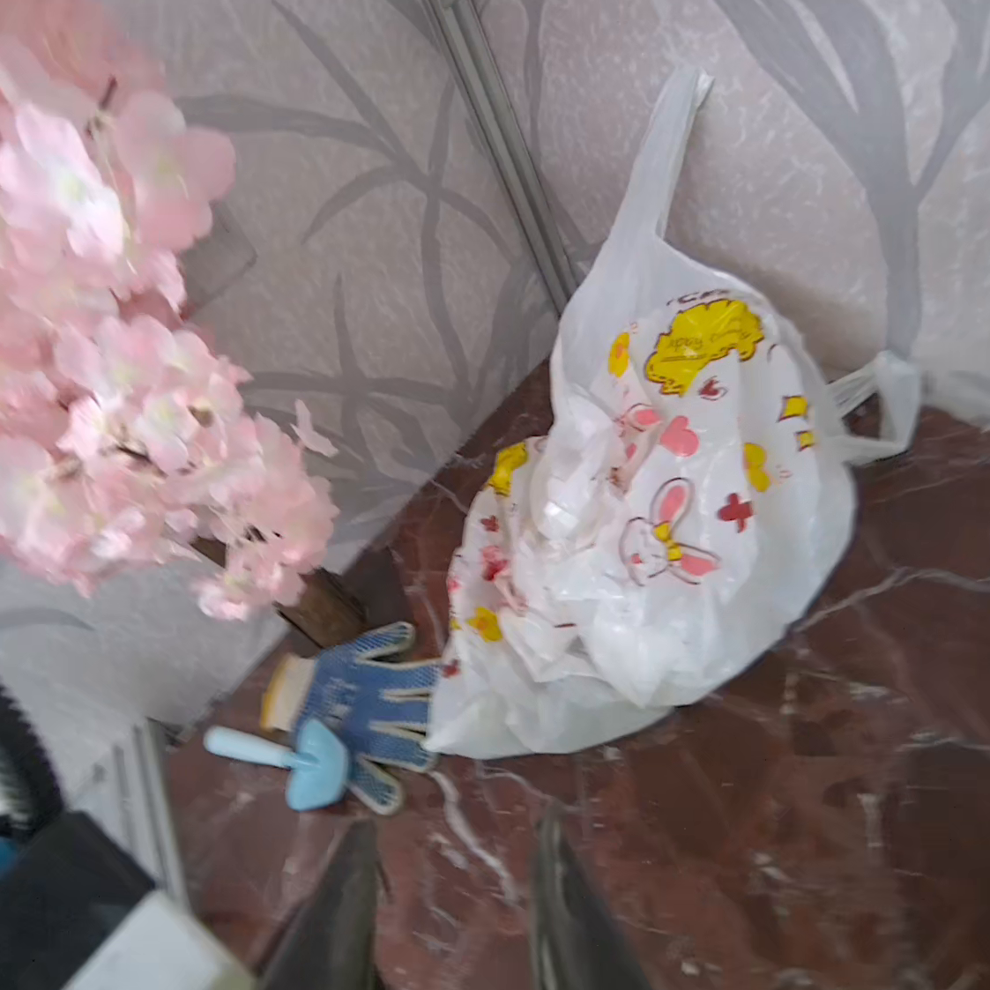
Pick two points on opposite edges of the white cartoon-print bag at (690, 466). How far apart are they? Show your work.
Actual size: about 21.9 cm
Edge pixels: (554, 404), (847, 539)
Size in pixels = sqrt((847 - 554)^2 + (539 - 404)^2) = 323 px
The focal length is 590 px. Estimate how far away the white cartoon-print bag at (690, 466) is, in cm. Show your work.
Depth = focal length * actual size / size in pixels = 590 * 21.9 / 323 = 40.0 cm
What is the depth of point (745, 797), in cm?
37.8
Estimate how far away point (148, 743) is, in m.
0.694
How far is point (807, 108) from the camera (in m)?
0.420
